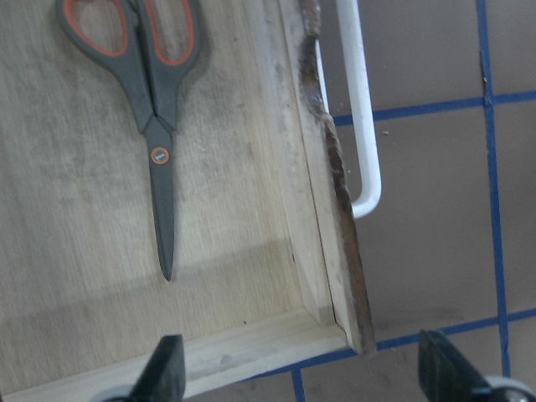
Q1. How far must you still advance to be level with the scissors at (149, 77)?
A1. 8.4 cm or so.

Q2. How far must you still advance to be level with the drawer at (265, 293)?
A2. 10.6 cm or so.

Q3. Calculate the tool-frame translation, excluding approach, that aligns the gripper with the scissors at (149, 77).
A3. The sideways and vertical offset from the gripper's axis to the scissors at (149, 77) is 8.4 cm left and 12.4 cm up.

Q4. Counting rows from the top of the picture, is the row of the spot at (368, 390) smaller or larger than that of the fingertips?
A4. The row number is larger for the spot at (368, 390).

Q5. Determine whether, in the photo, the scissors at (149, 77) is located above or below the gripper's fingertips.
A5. The scissors at (149, 77) appears above the gripper's fingertips in the photo.

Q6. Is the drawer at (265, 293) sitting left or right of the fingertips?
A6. Confirmed: left.

